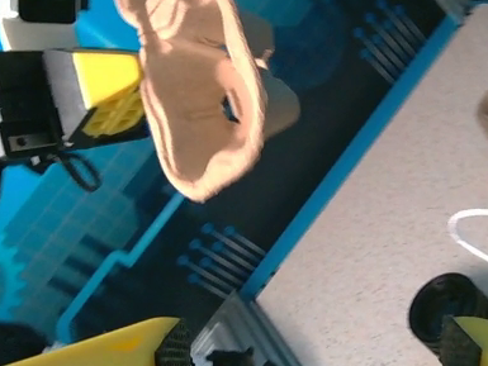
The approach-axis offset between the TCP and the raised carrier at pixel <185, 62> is 20.9 cm.
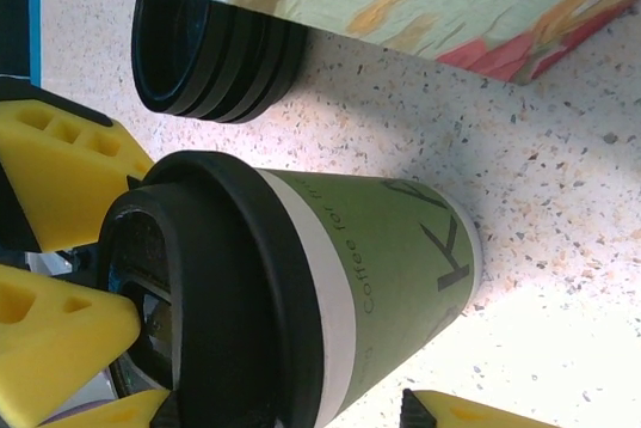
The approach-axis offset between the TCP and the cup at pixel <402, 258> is 4.3 cm.
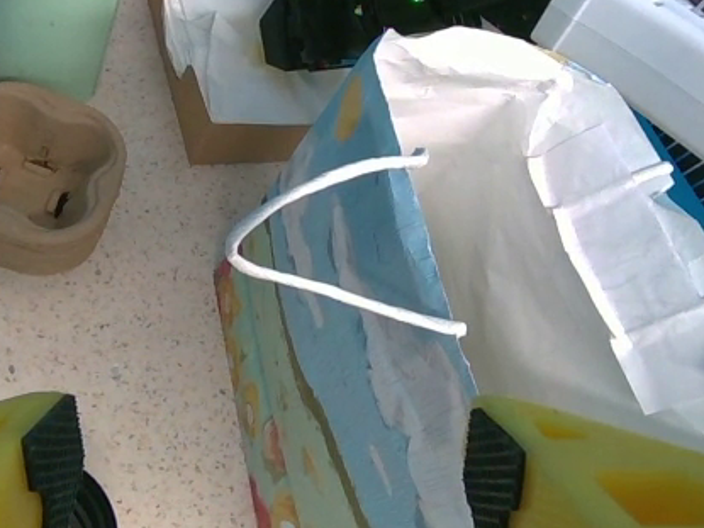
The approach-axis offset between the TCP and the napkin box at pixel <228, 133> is 40.3 cm.
